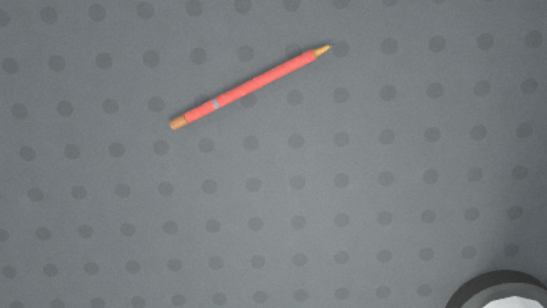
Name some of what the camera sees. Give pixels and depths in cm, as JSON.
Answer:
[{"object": "pen", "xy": [249, 86], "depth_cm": 35.8}]

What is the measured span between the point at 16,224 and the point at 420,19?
332 mm

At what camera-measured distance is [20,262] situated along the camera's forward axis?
0.412 metres

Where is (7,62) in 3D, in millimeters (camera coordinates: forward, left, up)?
(355, 184, 63)

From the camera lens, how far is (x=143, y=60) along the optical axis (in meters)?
0.357

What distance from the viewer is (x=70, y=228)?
402 mm

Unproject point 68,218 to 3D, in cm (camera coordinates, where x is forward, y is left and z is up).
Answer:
(39.9, 15.6, -4.9)

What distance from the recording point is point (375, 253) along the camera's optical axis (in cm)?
41.6

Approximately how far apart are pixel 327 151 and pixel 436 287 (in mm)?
147

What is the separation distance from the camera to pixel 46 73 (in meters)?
0.359

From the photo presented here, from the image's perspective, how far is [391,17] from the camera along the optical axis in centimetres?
35.1

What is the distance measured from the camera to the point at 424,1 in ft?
1.142

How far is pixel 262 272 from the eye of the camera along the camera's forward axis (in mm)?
420
